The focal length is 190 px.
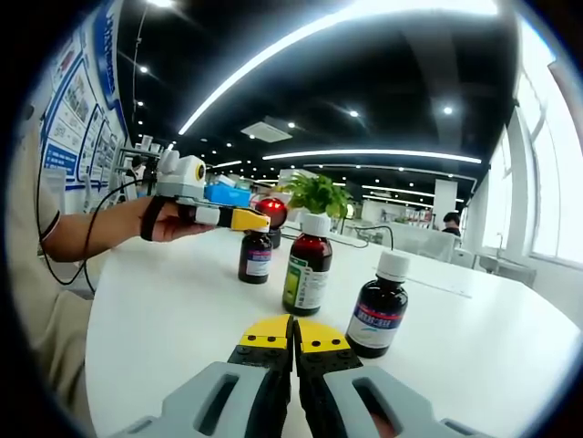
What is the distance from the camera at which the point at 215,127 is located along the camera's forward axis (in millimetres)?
4259

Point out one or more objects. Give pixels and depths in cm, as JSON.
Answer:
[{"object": "taller bottle", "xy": [307, 265], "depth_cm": 19.9}, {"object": "white-capped bottle", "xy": [379, 318], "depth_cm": 13.7}]

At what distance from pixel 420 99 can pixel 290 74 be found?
2003 mm

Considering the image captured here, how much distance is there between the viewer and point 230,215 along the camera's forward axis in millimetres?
244

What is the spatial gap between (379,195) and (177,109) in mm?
5661

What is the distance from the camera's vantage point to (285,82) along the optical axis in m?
2.462

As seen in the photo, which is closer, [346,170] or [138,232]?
[138,232]

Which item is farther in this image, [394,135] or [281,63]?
[394,135]

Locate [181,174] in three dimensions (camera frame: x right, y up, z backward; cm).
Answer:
(-17.2, 7.3, -23.6)

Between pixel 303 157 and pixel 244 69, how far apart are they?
129.57 inches

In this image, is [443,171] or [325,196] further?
[443,171]

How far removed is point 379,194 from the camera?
193.16 inches

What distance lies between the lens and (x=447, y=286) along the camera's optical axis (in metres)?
0.374

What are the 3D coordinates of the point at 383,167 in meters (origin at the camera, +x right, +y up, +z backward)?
(2.191, 1.499, -4.511)

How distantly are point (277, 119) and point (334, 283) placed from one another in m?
4.146

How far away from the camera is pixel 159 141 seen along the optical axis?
14.807 feet

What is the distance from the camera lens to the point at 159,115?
3.380 meters

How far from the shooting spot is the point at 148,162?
0.595 metres
